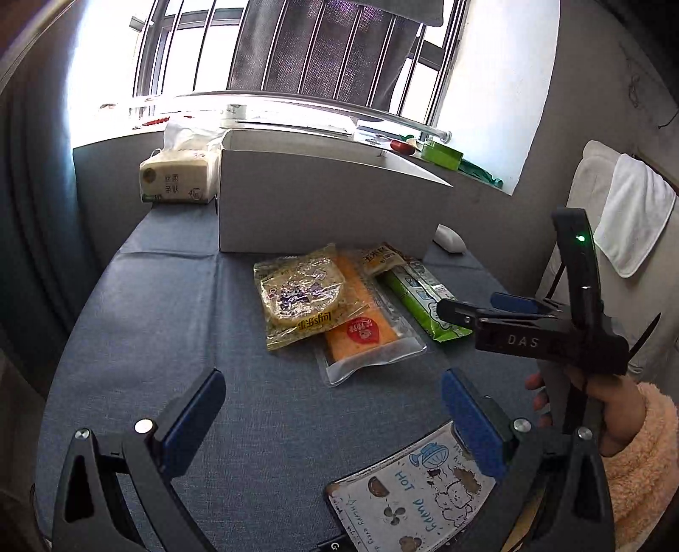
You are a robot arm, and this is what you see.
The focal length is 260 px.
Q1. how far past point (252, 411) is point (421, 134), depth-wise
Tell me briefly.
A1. That's about 81.6 cm.

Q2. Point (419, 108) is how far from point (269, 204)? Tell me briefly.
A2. I'd say 99.5 cm.

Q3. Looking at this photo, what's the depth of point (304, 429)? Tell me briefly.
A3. It's roughly 15.2 cm from the lens.

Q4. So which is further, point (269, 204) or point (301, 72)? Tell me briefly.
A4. Point (301, 72), by depth.

